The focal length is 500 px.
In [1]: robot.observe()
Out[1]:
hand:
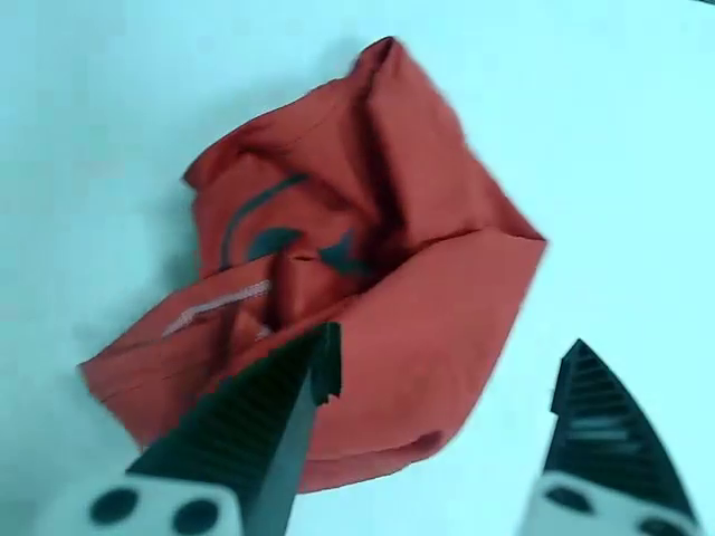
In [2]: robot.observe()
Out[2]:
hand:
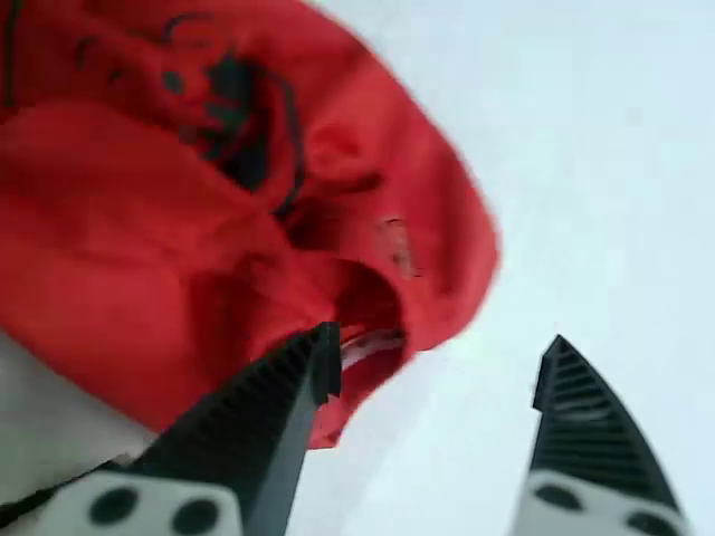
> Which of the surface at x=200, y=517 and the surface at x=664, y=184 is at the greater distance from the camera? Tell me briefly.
Farther: the surface at x=664, y=184
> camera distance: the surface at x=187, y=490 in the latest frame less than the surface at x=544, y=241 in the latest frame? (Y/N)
Y
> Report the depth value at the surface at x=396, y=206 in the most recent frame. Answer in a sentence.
The camera is 22.9 cm from the surface at x=396, y=206 in the most recent frame.
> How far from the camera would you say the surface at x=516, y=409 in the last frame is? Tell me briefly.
Estimated at 25.9 cm.
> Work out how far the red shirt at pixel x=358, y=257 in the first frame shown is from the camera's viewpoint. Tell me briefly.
Estimated at 25.1 cm.
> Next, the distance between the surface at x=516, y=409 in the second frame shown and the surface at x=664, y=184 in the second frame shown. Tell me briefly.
approx 14.4 cm
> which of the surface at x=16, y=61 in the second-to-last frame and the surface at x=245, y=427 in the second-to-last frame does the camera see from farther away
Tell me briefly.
Farther: the surface at x=16, y=61 in the second-to-last frame
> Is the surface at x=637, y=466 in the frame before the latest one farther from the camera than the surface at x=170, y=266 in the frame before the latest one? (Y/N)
N
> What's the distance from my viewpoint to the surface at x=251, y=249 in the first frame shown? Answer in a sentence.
The depth is 24.5 cm.
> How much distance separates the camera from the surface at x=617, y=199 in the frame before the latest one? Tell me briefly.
29.7 cm or so.
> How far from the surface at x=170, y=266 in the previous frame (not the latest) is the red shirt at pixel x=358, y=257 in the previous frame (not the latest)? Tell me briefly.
About 10.2 cm, straight-line.
